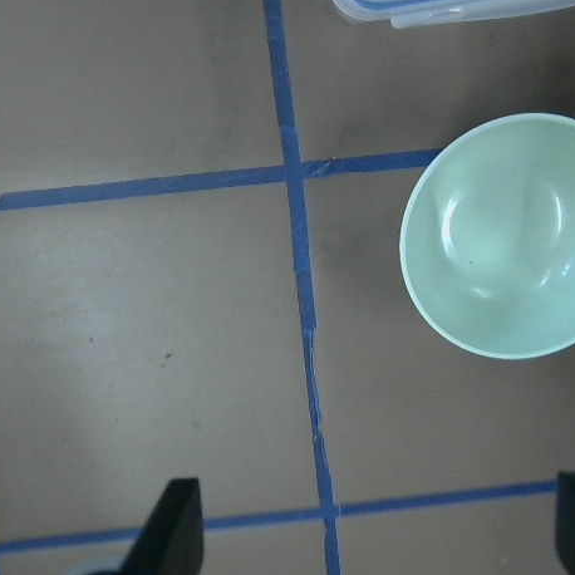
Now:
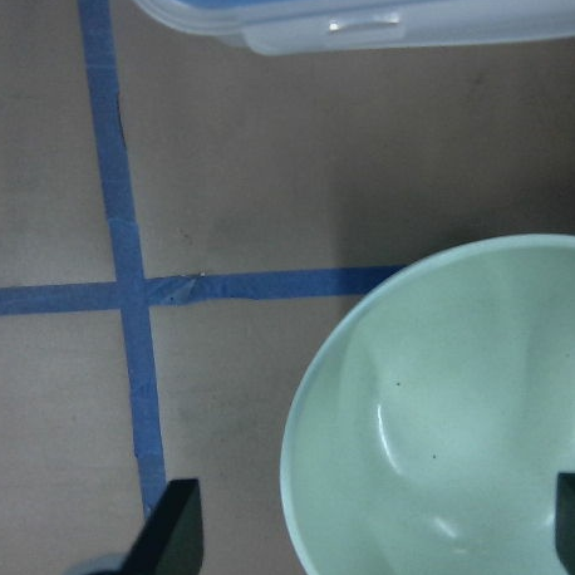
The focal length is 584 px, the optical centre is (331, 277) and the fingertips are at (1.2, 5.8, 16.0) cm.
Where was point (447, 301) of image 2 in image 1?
[478, 161]
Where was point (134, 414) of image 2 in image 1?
[294, 246]
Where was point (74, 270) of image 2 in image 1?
[260, 158]
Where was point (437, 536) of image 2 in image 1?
[477, 298]
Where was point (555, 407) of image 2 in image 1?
[540, 226]
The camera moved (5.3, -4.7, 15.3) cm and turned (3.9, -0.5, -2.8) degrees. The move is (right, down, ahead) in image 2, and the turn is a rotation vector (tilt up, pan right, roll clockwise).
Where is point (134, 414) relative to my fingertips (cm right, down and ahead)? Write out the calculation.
Match in image 1: (294, 246)
Lens distortion: small
Without the rotation = (294, 246) rotated by (-3.9, 0.5, 2.8) degrees = (300, 284)
Shift in x = 300 - 134 = 166 px
Pixels from centre = 300 - 331 = -31 px
Depth = (focal length × move right - pixels from centre × move ahead) / shift = (584 × 5.3 - (-31) × 15.3) / 166 = (3095.2 - (-474.3)) / 166 = 3569.5 / 166 = 21.5 cm
Right of the camera = (x - centre x) × depth / focal length = (134 - 331) × 21.5 / 584 = -7.3 cm
Down from the camera = (y - centre y) × depth / focal length = (414 - 277) × 21.5 / 584 = 5.0 cm
Offset = (right, down, depth) - fingertips = (-7.3, 5.0, 21.5) - (1.2, 5.8, 16.0) = (-8.5, -0.8, 5.5) cm
Would the fingertips close on that exact spot? no
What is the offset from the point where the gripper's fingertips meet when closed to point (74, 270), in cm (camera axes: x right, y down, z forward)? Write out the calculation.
Match in image 1: (260, 158)
Lens distortion: small
Without the rotation = (260, 158) rotated by (-3.9, 0.5, 2.8) degrees = (271, 196)
Shift in x = 271 - 74 = 197 px
Pixels from centre = 271 - 331 = -60 px
Depth = (focal length × move right - pixels from centre × move ahead) / shift = (584 × 5.3 - (-60) × 15.3) / 197 = (3095.2 - (-918)) / 197 = 4013.2 / 197 = 20.4 cm
Right of the camera = (x - centre x) × depth / focal length = (74 - 331) × 20.4 / 584 = -9.0 cm
Down from the camera = (y - centre y) × depth / focal length = (270 - 277) × 20.4 / 584 = -0.2 cm
Offset = (right, down, depth) - fingertips = (-9.0, -0.2, 20.4) - (1.2, 5.8, 16.0) = (-10.2, -6.0, 4.4) cm
Would the fingertips close on that exact spot? no
